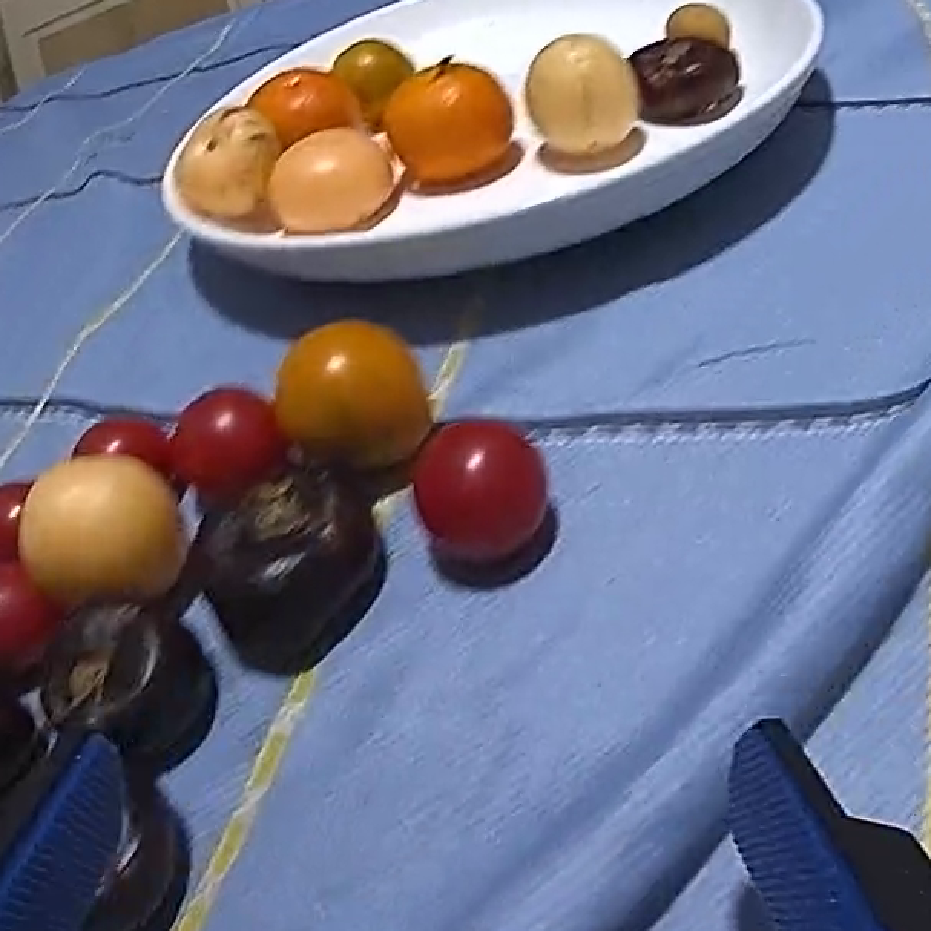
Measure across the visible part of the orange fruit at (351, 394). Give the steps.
Physical size ≈ 4.0 cm
Edges: (276, 374), (434, 416)
Size in the image = √((434 - 276)² + (416 - 374)²) = 163 px
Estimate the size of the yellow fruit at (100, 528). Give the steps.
Physical size ≈ 3.4 cm
Edges: (93, 456), (107, 599)
Size in the image = √((107 - 93)² + (599 - 456)²) = 144 px
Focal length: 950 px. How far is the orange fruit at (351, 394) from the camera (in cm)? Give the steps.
Distance = focal length · physical size / size in the image = 950 · 4.0 / 163 = 23.3 cm
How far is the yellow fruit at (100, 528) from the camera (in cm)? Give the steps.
Distance = focal length · physical size / size in the image = 950 · 3.4 / 144 = 22.4 cm
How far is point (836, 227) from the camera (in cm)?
25.6
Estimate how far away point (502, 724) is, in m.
0.180
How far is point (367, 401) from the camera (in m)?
0.223
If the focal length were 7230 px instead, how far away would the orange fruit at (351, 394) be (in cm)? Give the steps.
Distance = focal length · physical size / size in the image = 7230 · 4.0 / 163 = 177.4 cm
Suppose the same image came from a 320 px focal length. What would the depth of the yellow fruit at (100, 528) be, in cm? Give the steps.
Distance = focal length · physical size / size in the image = 320 · 3.4 / 144 = 7.6 cm
